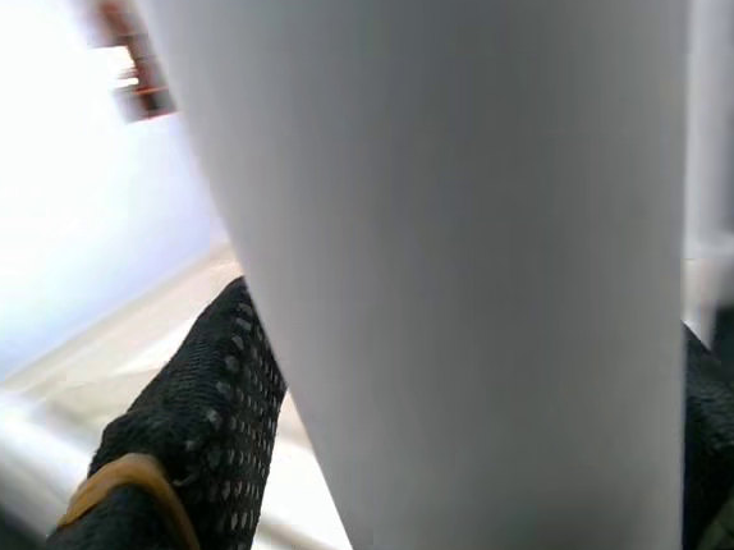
What depth does the camera see the point at (710, 375) at, in inches? -> 2.5
Between the point at (553, 219) and the point at (62, 156), which is further from where the shot was taken? -> point at (62, 156)
For this image, determine the depth of the point at (294, 118). Answer in inches. -> 1.8
The point at (243, 530) farther than the point at (491, 105) by, in inches? -> 0.8
How far away does the point at (202, 535) sit from the point where this was shot, in inches? -> 2.3
For the log: distance between the point at (62, 156) and the point at (294, 118), in inches? -> 34.5
